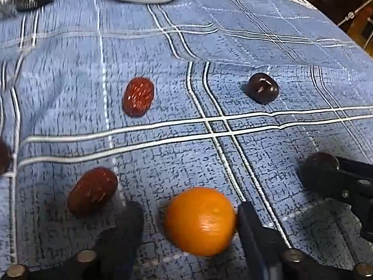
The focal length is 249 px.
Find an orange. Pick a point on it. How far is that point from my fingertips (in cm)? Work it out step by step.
Where the fingertips would meet: pixel (190, 207), depth ~ 13.1 cm
Orange: pixel (200, 221), depth ~ 10.7 cm
Ahead = object depth - fingertip depth = 10.7 - 13.1 = -2.4 cm
Right of the fingertips ~ 0.4 cm
Down from the fingertips ~ 0.0 cm
Straight-line distance = sqrt(ahead**2 + right**2 + down**2) = sqrt((-2.4)**2 + 0.4**2 + 0.0**2) = 2.4 cm
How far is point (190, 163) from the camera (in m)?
0.15
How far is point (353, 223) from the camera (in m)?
0.15
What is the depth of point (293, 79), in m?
0.25
